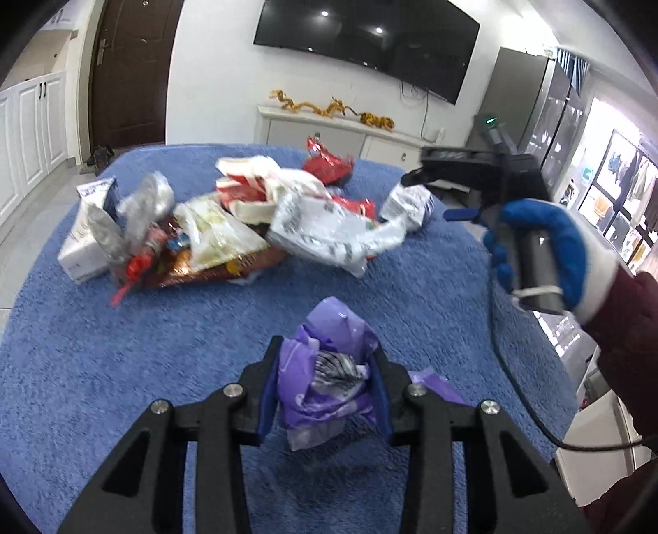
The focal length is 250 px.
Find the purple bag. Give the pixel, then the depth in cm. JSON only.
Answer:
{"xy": [325, 370], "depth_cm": 8.8}

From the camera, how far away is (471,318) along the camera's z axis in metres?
0.224

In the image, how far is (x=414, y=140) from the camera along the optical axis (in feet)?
5.076

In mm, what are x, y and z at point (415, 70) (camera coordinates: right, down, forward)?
(623, -1439, 1237)

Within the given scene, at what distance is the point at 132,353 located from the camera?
12.1 cm

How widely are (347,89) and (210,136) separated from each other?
3.089 feet

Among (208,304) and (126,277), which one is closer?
(126,277)

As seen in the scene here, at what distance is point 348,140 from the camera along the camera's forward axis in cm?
134.2

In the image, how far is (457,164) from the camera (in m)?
0.199

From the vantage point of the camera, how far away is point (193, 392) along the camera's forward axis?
120 millimetres

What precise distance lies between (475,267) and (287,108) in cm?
140.4

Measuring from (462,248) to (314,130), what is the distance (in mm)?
1221

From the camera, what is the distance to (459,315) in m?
0.222

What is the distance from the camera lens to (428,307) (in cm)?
22.0

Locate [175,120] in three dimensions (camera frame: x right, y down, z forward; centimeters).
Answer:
(-94.0, -98.0, 115.0)

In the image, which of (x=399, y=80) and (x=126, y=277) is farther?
(x=399, y=80)

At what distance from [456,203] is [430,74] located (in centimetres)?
114.1

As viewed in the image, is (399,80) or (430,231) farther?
(399,80)
